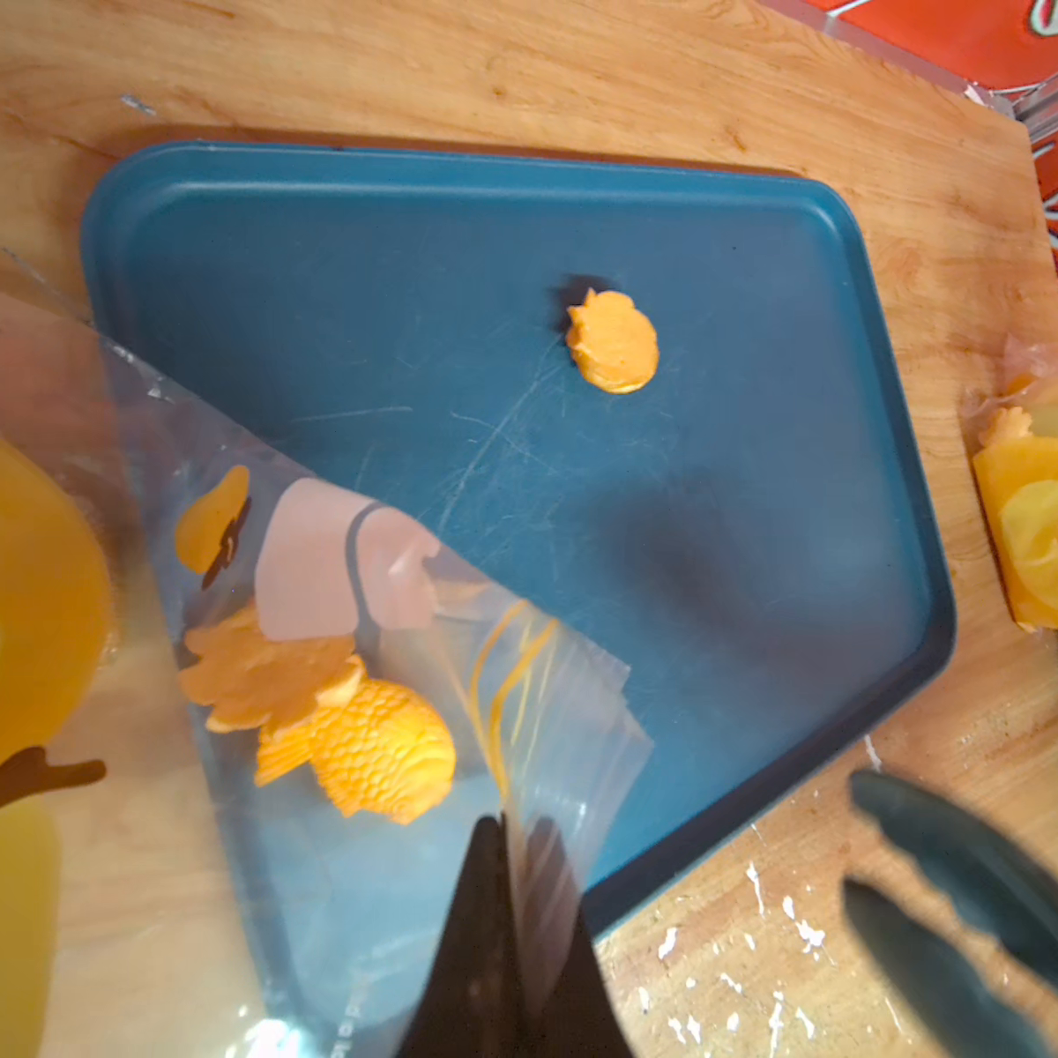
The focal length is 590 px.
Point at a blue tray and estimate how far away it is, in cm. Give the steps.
Location: (710, 516)
Endpoints: (379, 151), (859, 736)
Size in the image = sqrt((859 - 379)**2 + (736 - 151)**2) = 757 px
Actual size ~ 32.7 cm
Depth = focal length * actual size / size in the image = 590 * 32.7 / 757 = 25.5 cm
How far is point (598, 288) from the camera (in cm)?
25.8
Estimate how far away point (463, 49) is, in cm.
24.5
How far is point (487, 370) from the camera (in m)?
0.226
